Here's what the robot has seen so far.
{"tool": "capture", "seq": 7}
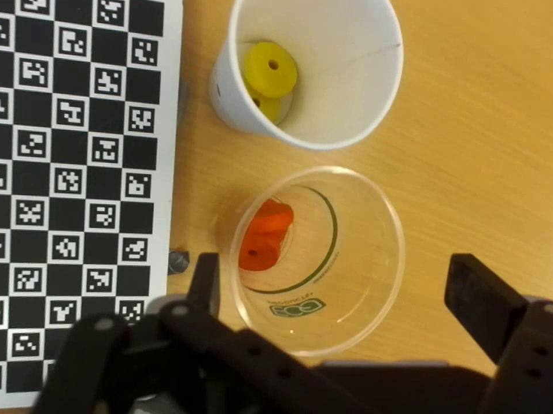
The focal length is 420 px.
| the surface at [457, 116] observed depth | 0.35 m. |
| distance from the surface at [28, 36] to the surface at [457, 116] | 0.31 m. |
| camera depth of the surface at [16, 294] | 0.24 m. |
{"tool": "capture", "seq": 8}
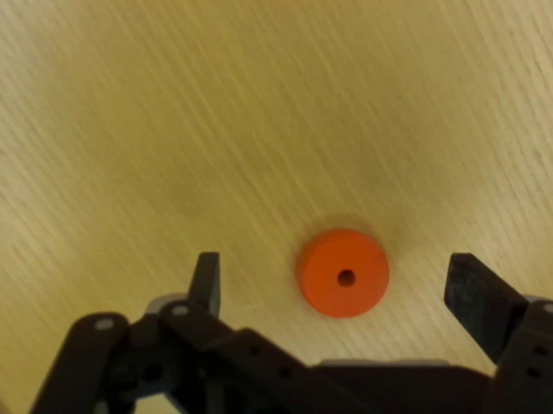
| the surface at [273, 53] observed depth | 0.16 m. |
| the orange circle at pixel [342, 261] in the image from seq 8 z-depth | 0.17 m. |
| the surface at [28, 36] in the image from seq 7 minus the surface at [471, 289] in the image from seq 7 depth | 0.08 m. |
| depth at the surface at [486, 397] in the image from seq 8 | 0.08 m. |
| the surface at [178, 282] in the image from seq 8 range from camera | 0.18 m. |
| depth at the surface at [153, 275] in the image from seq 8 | 0.17 m. |
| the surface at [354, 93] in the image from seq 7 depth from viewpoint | 0.23 m. |
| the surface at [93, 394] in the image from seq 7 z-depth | 0.08 m. |
